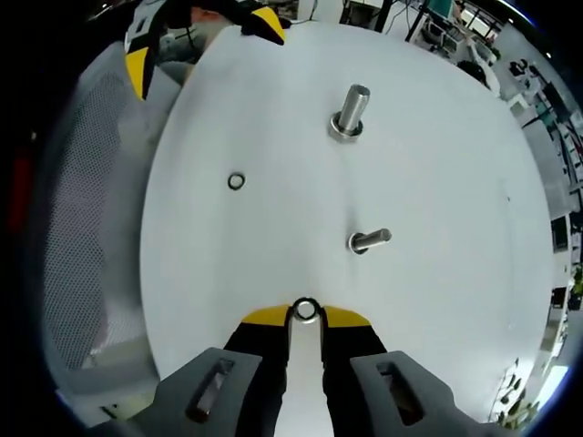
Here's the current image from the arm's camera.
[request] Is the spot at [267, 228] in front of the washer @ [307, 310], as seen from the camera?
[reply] no
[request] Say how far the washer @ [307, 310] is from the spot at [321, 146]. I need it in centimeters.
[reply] Around 15.4 cm.
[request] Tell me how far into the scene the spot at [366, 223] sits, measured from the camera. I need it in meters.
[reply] That's 0.172 m.
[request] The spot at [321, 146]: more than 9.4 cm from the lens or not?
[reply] yes
